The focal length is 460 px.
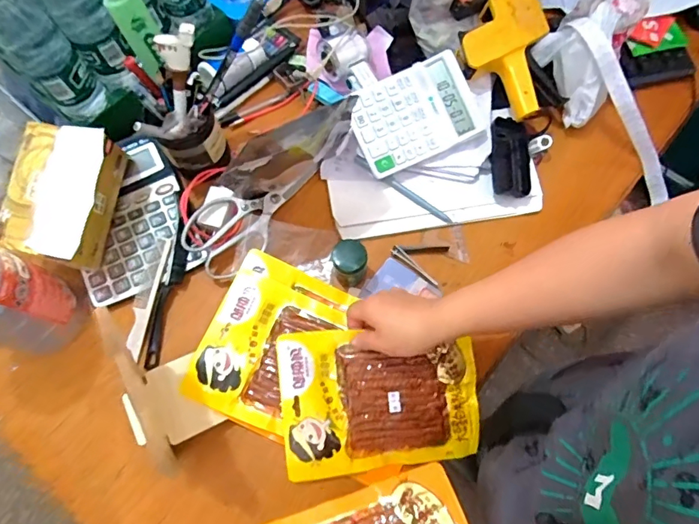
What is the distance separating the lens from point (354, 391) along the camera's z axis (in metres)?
0.516

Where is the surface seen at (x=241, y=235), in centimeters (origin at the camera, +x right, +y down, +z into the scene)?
(-13.8, -3.4, 59.1)

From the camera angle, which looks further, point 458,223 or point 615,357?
point 458,223

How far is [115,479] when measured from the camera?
528 millimetres

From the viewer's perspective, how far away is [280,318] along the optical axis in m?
0.554

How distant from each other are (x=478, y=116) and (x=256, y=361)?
42.3 cm

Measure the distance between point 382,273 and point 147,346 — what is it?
30.2cm

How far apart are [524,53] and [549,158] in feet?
0.468

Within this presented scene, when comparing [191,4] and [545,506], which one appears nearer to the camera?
[545,506]

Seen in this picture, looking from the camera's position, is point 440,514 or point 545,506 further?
point 440,514

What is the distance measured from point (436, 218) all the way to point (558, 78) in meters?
0.249

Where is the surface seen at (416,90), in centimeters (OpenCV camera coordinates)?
(8.8, -22.6, 61.1)

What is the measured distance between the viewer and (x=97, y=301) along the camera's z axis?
0.573 meters

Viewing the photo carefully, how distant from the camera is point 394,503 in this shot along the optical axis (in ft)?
1.395

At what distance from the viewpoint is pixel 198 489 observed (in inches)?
20.42

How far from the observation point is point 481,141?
61.3cm

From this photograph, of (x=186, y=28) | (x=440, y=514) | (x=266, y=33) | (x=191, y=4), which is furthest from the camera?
(x=266, y=33)

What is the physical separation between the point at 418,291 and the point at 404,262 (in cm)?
4.2

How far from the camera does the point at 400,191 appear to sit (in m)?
0.622

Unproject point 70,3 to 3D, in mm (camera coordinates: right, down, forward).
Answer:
(-320, -296, 531)

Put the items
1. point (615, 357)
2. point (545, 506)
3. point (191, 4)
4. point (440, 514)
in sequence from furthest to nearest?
point (191, 4) → point (615, 357) → point (440, 514) → point (545, 506)

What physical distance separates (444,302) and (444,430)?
172 mm

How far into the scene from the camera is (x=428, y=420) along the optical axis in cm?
51.5
